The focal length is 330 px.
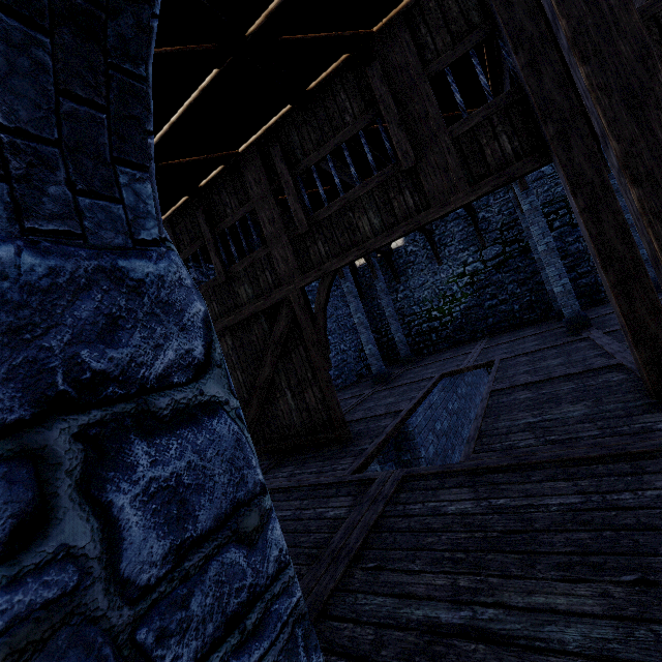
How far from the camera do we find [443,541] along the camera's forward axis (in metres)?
2.62

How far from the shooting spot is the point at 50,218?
3.56ft

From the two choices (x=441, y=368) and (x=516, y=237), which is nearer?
(x=441, y=368)

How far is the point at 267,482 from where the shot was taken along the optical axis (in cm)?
544

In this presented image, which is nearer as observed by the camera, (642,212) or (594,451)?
(642,212)

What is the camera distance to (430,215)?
4.80 metres

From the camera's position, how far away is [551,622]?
1.73m

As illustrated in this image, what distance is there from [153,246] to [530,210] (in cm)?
1047

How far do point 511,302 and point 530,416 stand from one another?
1172cm

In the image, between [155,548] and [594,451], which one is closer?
[155,548]

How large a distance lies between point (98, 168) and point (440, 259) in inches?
631

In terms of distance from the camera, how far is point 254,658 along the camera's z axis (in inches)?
46.4

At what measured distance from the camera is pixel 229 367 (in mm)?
7387

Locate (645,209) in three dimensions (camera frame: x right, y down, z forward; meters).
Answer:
(2.05, -0.79, 2.16)

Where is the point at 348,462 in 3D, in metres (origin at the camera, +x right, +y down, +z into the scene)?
(0.27, 2.05, 5.15)

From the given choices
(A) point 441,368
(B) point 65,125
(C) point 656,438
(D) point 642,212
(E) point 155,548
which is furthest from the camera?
(A) point 441,368

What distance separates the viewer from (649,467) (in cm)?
264

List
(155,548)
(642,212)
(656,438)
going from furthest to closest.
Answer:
(656,438), (642,212), (155,548)

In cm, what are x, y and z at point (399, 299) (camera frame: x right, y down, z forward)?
(361, -166, 1738)

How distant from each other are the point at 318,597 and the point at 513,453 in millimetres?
2417

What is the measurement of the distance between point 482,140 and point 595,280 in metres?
11.9

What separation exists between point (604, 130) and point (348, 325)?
14.9 metres

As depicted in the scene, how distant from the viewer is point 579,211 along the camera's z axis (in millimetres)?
3738
